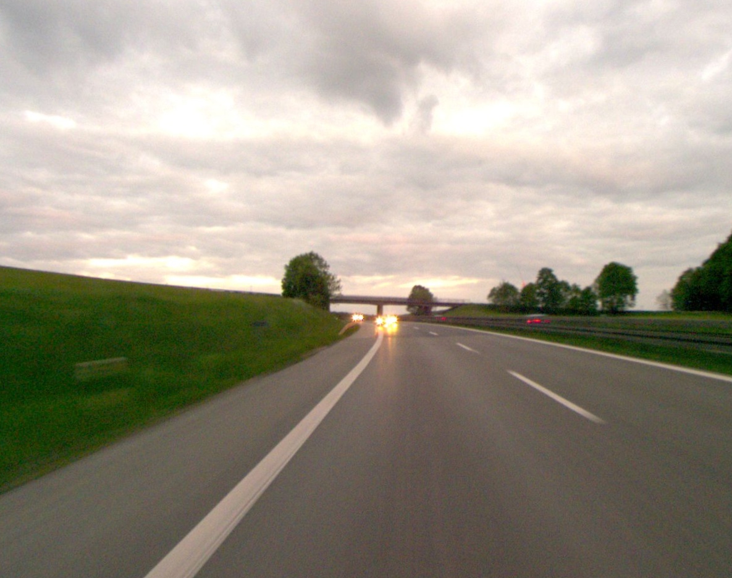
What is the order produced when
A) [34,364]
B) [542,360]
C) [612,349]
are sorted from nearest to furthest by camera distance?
[34,364] < [542,360] < [612,349]

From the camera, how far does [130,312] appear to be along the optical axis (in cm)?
1841

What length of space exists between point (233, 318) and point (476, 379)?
54.4 ft

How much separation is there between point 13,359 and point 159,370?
3.25m

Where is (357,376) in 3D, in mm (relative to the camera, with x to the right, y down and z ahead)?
(-141, 2343, 14988)

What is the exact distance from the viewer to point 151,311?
1956cm

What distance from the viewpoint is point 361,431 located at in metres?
7.97

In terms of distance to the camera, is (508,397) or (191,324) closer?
(508,397)

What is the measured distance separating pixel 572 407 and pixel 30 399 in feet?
28.6

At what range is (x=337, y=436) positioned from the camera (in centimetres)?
769

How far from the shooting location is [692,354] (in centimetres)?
1564

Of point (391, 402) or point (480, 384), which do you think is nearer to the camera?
point (391, 402)

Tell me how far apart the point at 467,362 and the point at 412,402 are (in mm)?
7385

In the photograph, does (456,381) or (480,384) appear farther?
(456,381)

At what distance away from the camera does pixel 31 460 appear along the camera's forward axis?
665 centimetres

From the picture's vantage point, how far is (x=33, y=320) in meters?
13.0

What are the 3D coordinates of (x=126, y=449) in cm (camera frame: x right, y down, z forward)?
(-306, 211, 753)

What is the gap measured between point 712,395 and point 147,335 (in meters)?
14.0

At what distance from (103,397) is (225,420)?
217 centimetres

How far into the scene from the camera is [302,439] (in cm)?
765

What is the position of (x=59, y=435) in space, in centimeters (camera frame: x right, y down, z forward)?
(-402, 196, 778)

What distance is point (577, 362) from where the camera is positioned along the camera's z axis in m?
16.0

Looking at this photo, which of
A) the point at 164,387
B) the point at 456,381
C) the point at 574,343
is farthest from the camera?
the point at 574,343
